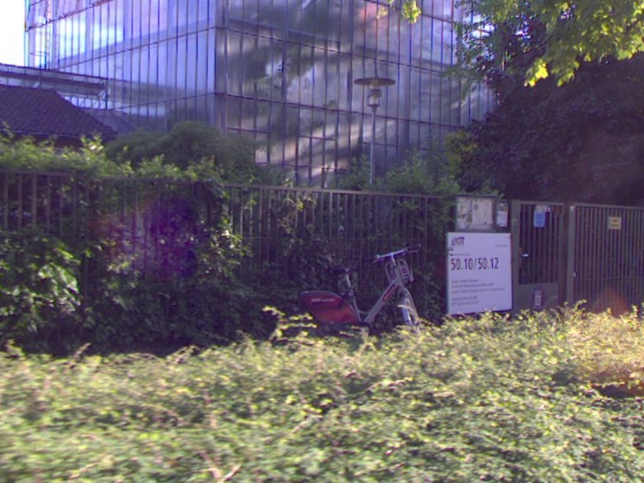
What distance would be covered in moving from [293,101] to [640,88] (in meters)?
15.0

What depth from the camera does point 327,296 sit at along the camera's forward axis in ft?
29.0

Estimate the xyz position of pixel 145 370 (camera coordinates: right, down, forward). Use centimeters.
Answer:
(-159, 111, 787)

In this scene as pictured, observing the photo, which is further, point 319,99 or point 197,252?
point 319,99

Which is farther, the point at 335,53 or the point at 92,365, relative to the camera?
the point at 335,53

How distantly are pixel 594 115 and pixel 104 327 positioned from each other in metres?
12.4

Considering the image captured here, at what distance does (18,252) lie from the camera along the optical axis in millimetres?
7327

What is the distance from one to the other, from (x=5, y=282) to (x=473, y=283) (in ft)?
19.6

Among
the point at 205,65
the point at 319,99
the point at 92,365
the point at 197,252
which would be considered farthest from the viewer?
the point at 319,99

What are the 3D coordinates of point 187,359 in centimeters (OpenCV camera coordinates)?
(-129, 109, 836)

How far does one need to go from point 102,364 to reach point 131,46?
25.4m

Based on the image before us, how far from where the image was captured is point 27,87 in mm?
30005

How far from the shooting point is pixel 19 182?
7594 mm

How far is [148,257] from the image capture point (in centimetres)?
815

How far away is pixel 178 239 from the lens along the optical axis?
28.6ft

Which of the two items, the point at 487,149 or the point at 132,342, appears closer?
the point at 132,342

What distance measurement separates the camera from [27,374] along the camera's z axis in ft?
24.1

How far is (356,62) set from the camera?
31.8 m

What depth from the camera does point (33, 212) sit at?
25.9 ft

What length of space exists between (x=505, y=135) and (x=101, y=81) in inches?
689

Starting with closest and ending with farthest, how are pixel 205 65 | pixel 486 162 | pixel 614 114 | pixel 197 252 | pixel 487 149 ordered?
pixel 197 252 → pixel 614 114 → pixel 486 162 → pixel 487 149 → pixel 205 65

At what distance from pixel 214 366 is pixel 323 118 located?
2324cm

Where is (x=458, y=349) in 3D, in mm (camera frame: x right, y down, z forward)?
(796, 601, 5126)
